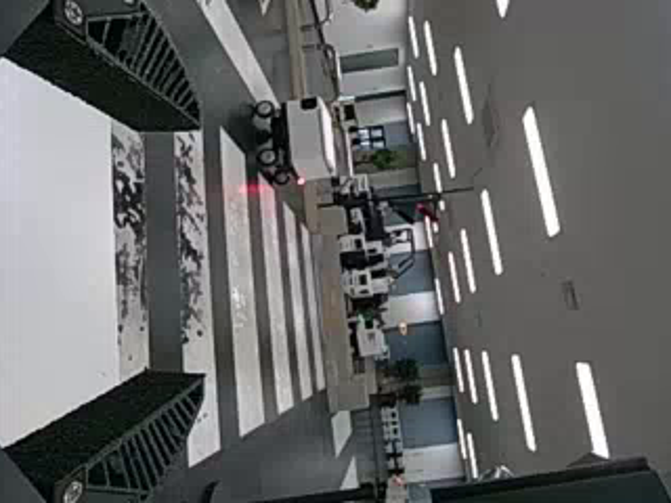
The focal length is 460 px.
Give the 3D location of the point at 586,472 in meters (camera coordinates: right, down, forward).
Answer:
(0.807, 0.714, 1.398)

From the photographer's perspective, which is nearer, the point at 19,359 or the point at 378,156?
the point at 19,359

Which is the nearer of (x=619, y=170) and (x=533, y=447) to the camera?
(x=619, y=170)

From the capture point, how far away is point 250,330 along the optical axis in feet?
11.677

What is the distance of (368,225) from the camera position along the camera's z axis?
33.614 feet

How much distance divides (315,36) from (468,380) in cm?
813.8

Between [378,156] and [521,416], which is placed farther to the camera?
[378,156]

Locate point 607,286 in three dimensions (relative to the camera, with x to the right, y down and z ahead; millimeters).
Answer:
(2016, 258, 3215)

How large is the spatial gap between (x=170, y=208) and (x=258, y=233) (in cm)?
163.9

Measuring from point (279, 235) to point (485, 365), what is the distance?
17.221 ft

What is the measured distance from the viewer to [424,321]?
47.081 feet

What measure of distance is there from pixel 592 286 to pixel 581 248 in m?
0.325

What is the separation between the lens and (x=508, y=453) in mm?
7207

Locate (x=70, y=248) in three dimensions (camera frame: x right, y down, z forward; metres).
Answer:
(-0.331, -0.004, 0.597)

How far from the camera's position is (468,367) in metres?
10.391

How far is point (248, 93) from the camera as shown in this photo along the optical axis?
4.482m

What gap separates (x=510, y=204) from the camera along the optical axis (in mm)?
5440

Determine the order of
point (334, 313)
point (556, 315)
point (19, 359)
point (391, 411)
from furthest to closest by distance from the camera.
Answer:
point (391, 411)
point (334, 313)
point (556, 315)
point (19, 359)

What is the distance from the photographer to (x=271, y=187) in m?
4.906

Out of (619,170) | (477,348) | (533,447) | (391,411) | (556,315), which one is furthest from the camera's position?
(391,411)

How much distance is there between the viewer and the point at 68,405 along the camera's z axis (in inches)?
21.72

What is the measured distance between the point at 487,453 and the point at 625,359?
7.032 m

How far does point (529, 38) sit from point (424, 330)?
11196 millimetres
